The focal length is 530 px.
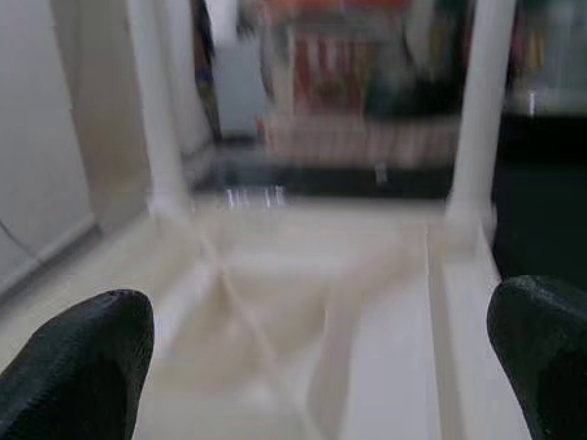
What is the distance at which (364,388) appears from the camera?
302mm

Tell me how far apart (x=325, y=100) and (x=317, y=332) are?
86.1cm

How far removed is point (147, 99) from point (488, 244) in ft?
1.143

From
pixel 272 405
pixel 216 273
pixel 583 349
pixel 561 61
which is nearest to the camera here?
pixel 583 349

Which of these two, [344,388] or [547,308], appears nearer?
[547,308]

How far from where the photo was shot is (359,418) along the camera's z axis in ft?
0.910

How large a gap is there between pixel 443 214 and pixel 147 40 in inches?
12.90

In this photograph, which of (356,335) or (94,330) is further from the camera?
(356,335)

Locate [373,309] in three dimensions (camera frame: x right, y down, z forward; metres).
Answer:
(0.059, 0.066, 0.383)

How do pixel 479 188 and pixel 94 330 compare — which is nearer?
pixel 94 330

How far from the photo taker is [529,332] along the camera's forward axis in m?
0.086

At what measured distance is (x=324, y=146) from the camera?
1.157m

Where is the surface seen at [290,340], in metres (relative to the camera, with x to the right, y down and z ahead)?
(-0.001, 0.080, 0.345)

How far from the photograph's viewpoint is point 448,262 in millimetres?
444

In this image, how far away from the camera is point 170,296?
0.409 meters

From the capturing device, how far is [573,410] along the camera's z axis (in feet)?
0.238

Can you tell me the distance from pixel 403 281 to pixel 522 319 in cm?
33.7

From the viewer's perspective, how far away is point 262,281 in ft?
1.392

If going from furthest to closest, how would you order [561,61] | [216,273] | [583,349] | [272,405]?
1. [561,61]
2. [216,273]
3. [272,405]
4. [583,349]

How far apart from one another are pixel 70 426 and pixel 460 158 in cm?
48.6

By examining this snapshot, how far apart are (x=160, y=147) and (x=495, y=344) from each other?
0.476 metres

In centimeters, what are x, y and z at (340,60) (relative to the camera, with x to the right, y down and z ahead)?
(9.9, -32.7, 110.6)

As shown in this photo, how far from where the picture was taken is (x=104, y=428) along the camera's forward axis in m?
0.073
